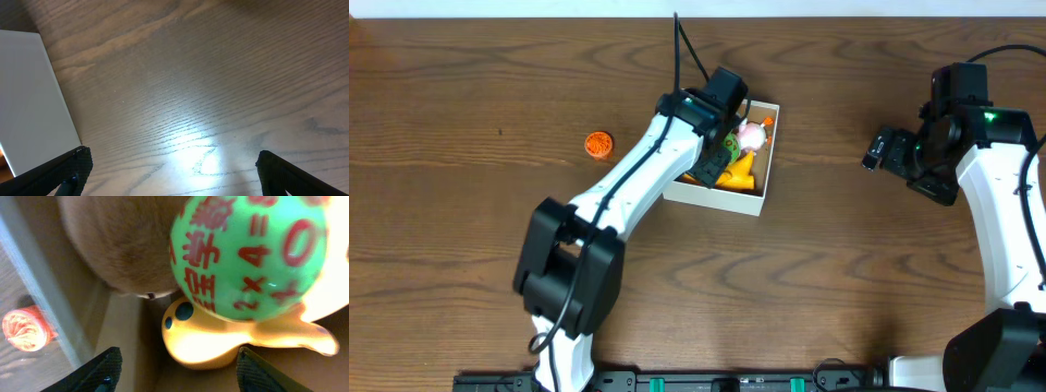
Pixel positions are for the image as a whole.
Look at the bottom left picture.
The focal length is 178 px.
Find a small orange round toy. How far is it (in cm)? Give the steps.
Pixel: (24, 329)
Edge pixels: (13, 310), (40, 349)
Size in pixels = sqrt((40 - 13)^2 + (349 - 310)^2) = 47 px
True size: about 5.2 cm
Depth = focal length * true size / size in pixels = 178 * 5.2 / 47 = 19.7 cm
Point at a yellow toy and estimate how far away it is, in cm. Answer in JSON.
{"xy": [229, 343], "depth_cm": 10.6}
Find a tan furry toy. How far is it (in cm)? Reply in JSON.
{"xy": [120, 245], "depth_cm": 8.7}
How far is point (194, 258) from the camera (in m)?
0.068
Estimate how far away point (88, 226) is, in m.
0.084
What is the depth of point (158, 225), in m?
0.085
